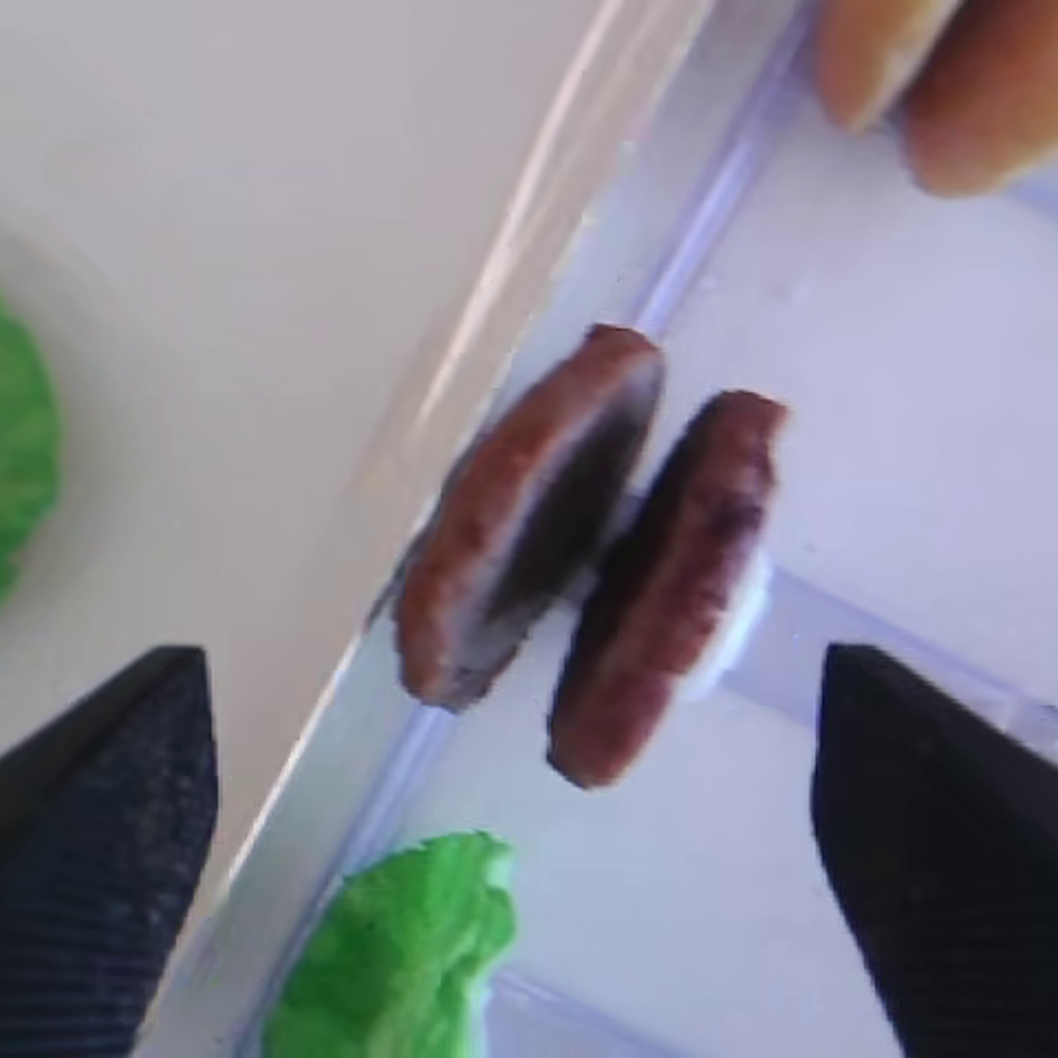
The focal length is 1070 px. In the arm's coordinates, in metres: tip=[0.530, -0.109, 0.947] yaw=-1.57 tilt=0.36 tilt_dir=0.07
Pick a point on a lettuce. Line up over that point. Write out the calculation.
Lettuce: at (391, 975)
Where the gripper would land: (523, 611)
Error right in the picture: about -0.031 m
Error up in the picture: about -0.091 m
Picture right, in the arm's axes = (cos(yaw), sin(yaw)) = (cos(-1.57), sin(-1.57)) = (0.001, -1.000)
Picture up, in the arm's axes = (-sin(yaw), cos(yaw)) = (1.000, 0.001)
Move = error right * picture right + error up * picture up = -0.031 * (0.001, -1.000) + (-0.091) * (1.000, 0.001) = (-0.091, 0.031) m
Goal = tip + move = (0.530, -0.109) + (-0.091, 0.031) = (0.439, -0.078) m
Distance to move = sqrt((-0.091)^2 + 0.031^2) = 0.096 m
Lined up before the move (within 0.02 m)? 0.096 >= 0.02, so no
